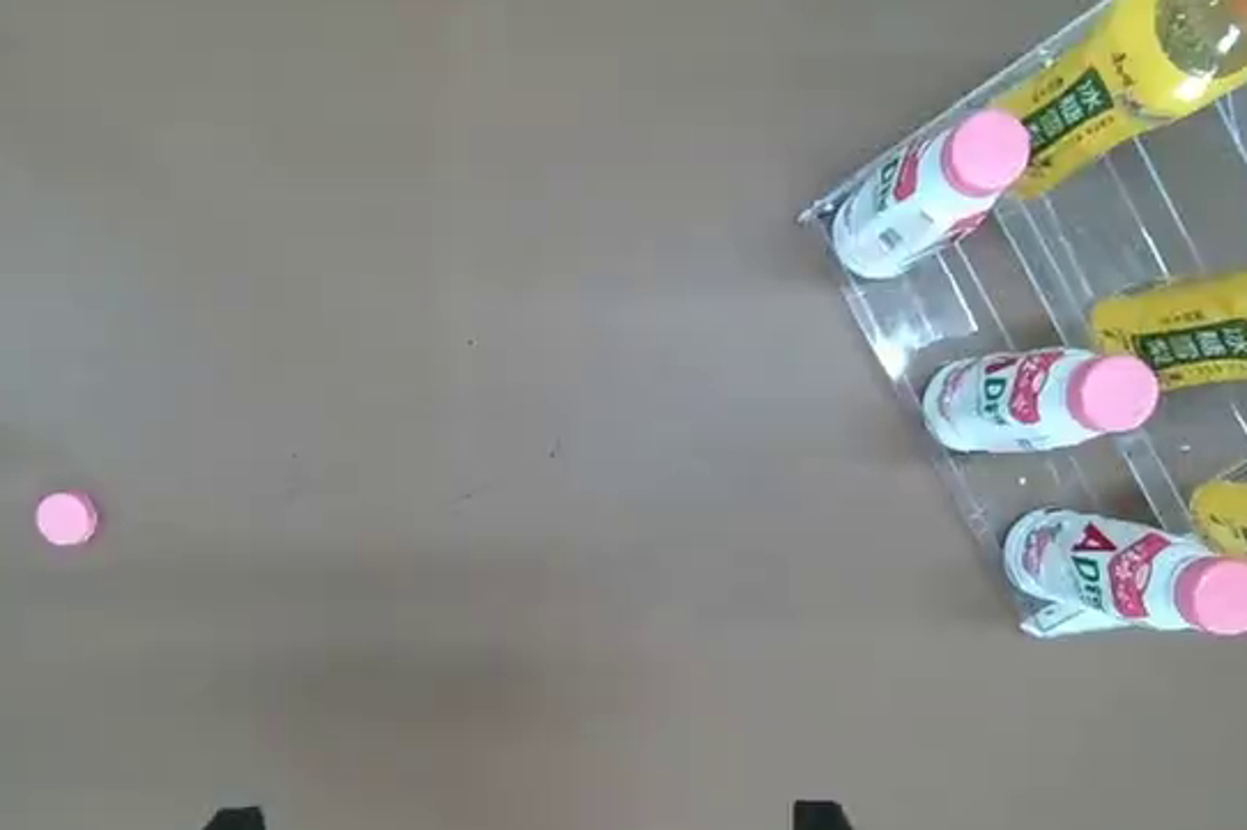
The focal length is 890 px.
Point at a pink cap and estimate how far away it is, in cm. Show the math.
Pixel: (985, 155)
Edges: (957, 125), (1014, 182)
Span in pixels = √((1014 - 957)² + (182 - 125)²) = 81 px
Actual span ≈ 4.0 cm
Depth = focal length · actual span / span in pixels = 890 · 4.0 / 81 = 44.0 cm
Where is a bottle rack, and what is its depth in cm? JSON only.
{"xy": [1215, 194], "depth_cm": 53.5}
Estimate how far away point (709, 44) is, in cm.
62.9
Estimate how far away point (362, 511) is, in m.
0.66
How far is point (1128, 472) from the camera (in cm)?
63.9
